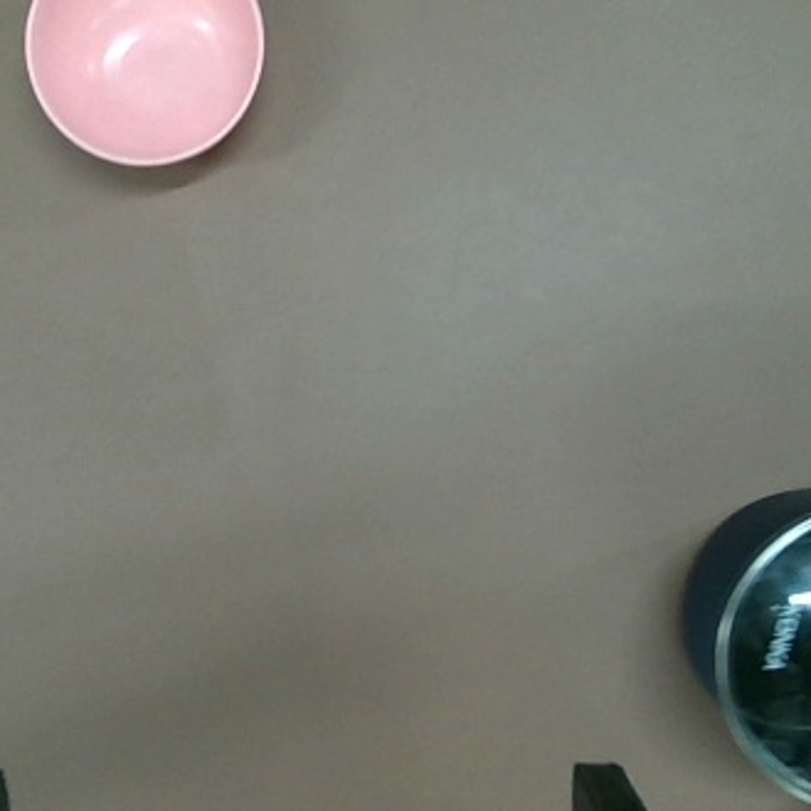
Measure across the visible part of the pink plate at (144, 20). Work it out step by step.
Actual size: about 13.7 cm
Edges: (25, 43), (262, 43)
Size in pixels = 262 - 25 = 237 px
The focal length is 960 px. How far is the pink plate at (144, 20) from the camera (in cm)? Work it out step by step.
Depth = focal length * actual size / size in pixels = 960 * 13.7 / 237 = 55.5 cm
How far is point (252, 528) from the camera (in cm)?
60.6
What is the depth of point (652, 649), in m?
0.600
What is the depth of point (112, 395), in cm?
60.5
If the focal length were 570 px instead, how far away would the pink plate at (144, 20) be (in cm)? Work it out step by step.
Depth = focal length * actual size / size in pixels = 570 * 13.7 / 237 = 32.9 cm
